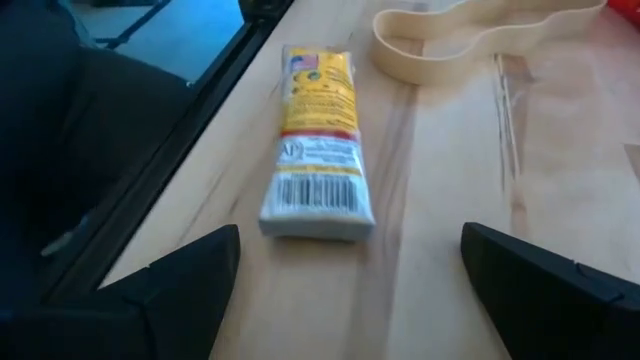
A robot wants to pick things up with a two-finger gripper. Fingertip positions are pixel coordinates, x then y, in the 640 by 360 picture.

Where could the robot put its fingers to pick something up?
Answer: [[256, 133], [380, 128]]

